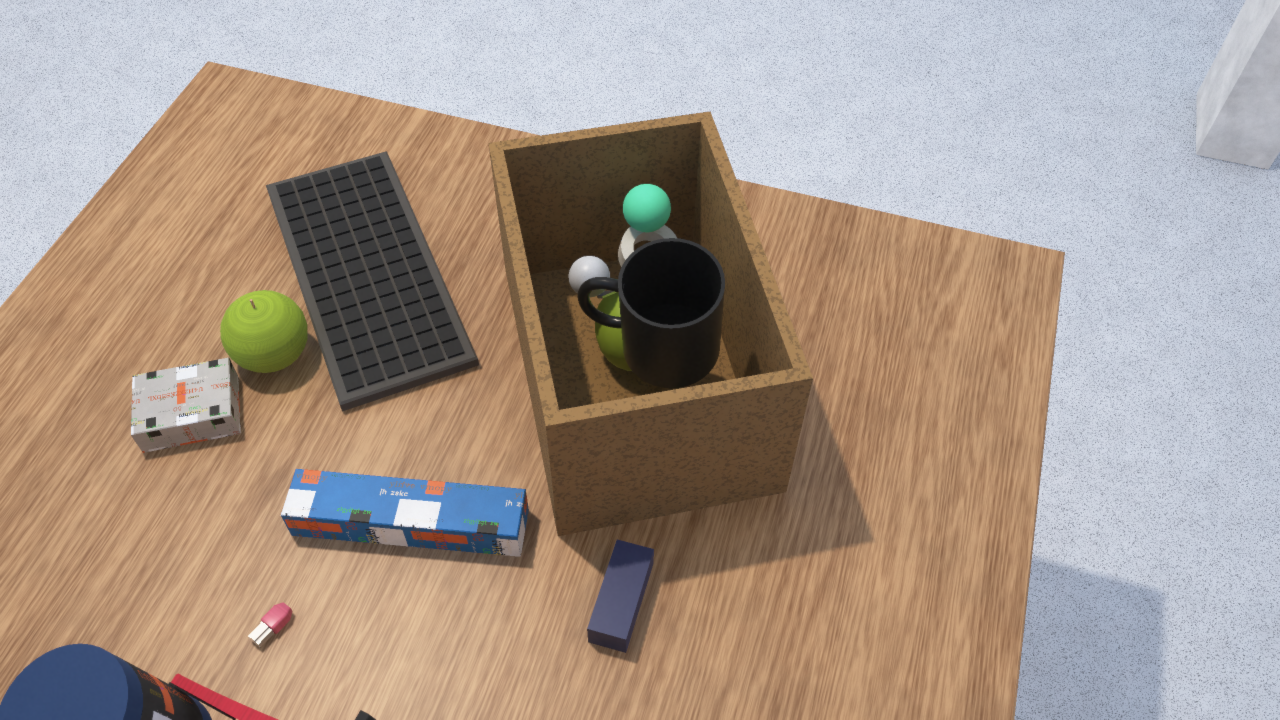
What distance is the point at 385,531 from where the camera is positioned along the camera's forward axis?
90.0 centimetres

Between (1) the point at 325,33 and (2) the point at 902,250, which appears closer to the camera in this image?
(2) the point at 902,250

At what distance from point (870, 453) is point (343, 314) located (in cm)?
50.4

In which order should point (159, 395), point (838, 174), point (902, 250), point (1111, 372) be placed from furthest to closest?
point (838, 174) → point (1111, 372) → point (902, 250) → point (159, 395)

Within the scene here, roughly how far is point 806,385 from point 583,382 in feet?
0.86

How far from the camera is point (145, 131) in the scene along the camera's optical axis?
7.021 feet

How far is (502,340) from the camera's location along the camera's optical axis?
41.24 inches

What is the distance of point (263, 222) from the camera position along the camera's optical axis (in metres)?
1.14

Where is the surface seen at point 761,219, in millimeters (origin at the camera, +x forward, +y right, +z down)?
(1144, 126, -146)

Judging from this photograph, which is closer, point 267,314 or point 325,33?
point 267,314

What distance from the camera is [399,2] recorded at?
2.39 metres

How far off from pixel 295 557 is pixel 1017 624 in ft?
1.93

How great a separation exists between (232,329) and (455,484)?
9.93 inches

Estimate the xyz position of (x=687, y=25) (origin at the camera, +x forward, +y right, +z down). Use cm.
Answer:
(235.0, 10.1, -71.2)

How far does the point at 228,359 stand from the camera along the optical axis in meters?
0.99

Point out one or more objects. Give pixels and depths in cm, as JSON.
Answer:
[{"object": "ball", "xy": [646, 208], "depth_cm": 96.3}, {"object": "keyboard", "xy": [369, 281], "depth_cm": 106.7}]

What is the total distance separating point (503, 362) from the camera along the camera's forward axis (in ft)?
3.39

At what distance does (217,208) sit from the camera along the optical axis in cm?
114.6
